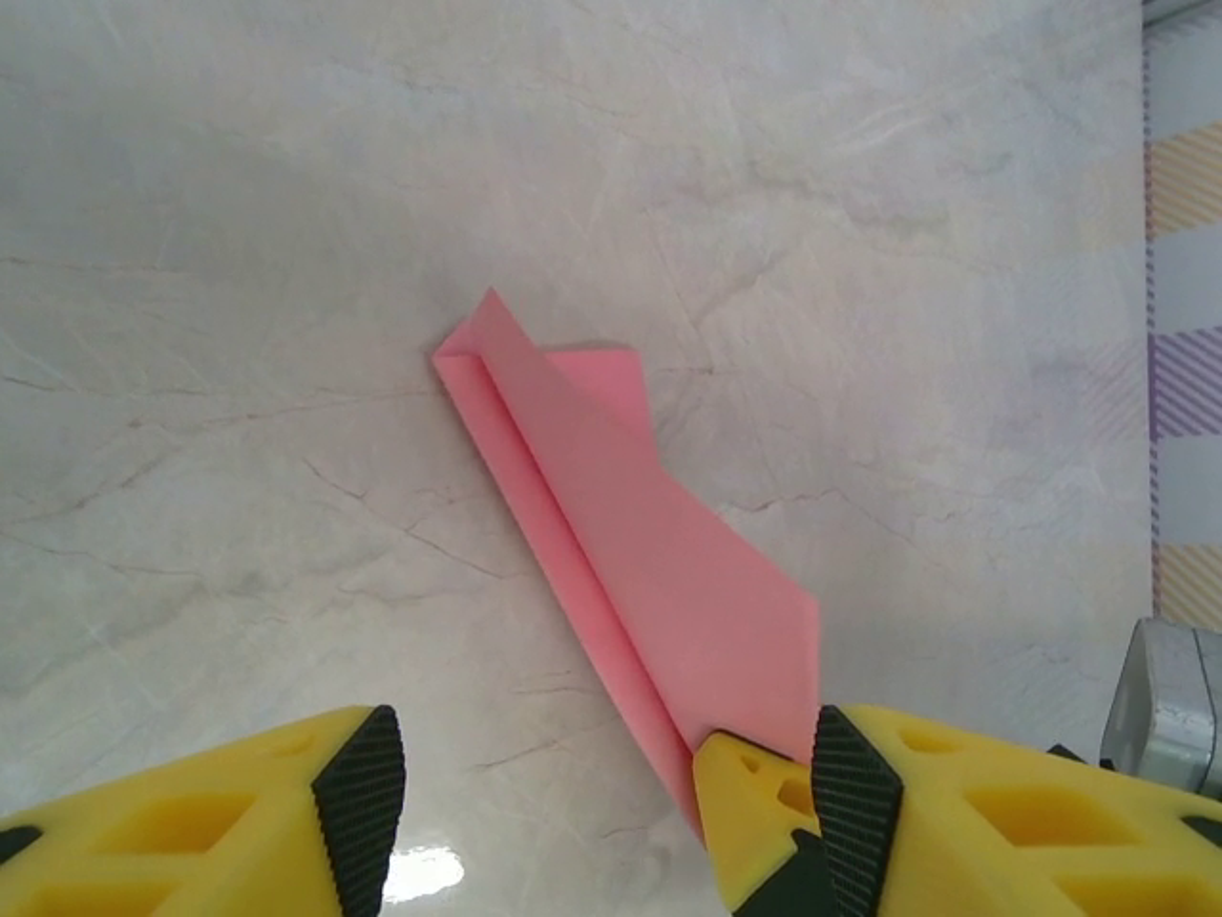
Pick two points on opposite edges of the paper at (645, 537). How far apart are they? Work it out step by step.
Physical size ≈ 12.9 cm
Endpoints: (515, 320), (771, 747)
Apparent size = √((771 - 515)² + (747 - 320)²) = 498 px
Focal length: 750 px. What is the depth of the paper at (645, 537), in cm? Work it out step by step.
Depth = focal length × physical size / apparent size = 750 × 12.9 / 498 = 19.4 cm
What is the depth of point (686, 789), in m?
0.22
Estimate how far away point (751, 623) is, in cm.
18.3
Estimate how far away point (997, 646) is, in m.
0.39
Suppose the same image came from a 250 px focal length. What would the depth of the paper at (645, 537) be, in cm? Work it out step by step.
Depth = focal length × physical size / apparent size = 250 × 12.9 / 498 = 6.5 cm
